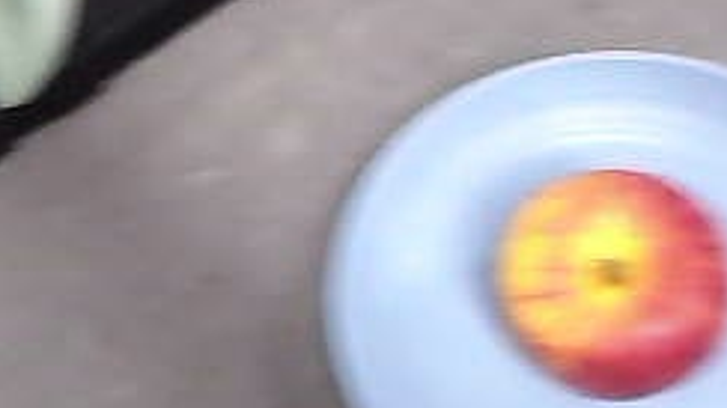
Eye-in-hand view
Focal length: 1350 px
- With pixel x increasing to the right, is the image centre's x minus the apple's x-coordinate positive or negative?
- Negative
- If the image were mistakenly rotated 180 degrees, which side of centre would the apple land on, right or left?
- Left
